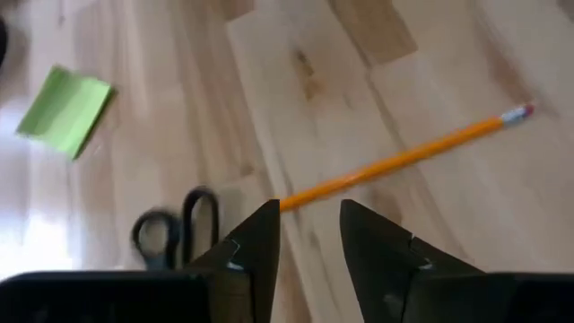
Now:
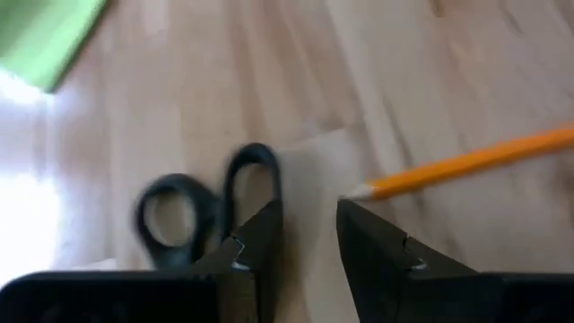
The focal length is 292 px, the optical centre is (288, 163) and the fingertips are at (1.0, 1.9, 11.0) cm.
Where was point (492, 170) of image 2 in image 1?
[336, 194]
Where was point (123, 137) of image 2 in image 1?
[123, 186]
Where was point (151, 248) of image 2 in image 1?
[143, 257]
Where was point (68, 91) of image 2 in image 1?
[86, 157]
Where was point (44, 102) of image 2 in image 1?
[71, 165]
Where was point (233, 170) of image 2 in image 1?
[191, 204]
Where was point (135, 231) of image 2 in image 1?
[134, 245]
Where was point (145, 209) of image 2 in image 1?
[138, 231]
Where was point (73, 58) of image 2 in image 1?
[88, 136]
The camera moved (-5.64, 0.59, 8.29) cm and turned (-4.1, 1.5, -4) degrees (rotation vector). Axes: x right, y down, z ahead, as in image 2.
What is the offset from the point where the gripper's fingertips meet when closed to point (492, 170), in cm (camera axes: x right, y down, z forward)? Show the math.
Same point in image 1: (336, 194)
Lens distortion: small
With the camera's turn undone = (336, 194) rotated by (4.1, -1.5, 4) degrees = (326, 176)
Disparity in x = 326 - 492 = -166 px
Pixels from centre = 326 - 288 = 38 px
Depth = (focal length · move right - pixels from centre · move ahead) / disparity = (292 · (-5.64) - 38 · 8.29) / (-166) = (-1646.88 - 315.02) / (-166) = -1961.9 / (-166) = 11.8 cm
Right of the camera ≈ 8.4 cm
Down from the camera ≈ 0.2 cm
Offset = (right, down, depth) - fingertips = (8.4, 0.2, 11.8) - (1.0, 1.9, 11.0) = (7.4, -1.7, 0.8) cm
Would the fingertips close on that exact spot? no
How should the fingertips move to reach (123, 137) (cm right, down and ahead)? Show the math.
Same point in image 1: (123, 186)
Lens distortion: small
With the camera's turn undone = (123, 186) rotated by (4.1, -1.5, 4) degrees = (113, 153)
Disparity in y = 153 - 137 = 16 px
Pixels from centre = 153 - 163 = -10 px
Depth = (focal length · move down - pixels from centre · move ahead) / disparity = (292 · 0.59 - (-10) · 8.29) / 16 = (172.28 - (-82.9)) / 16 = 255.18 / 16 = 15.9 cm
Right of the camera = (x - centre x) · depth / focal length = (123 - 288) · 15.9 / 292 = -9.0 cm
Down from the camera = (y - centre y) · depth / focal length = (137 - 163) · 15.9 / 292 = -1.4 cm
Offset = (right, down, depth) - fingertips = (-9.0, -1.4, 15.9) - (1.0, 1.9, 11.0) = (-10.0, -3.3, 4.9) cm
Would the fingertips close on that exact spot? no
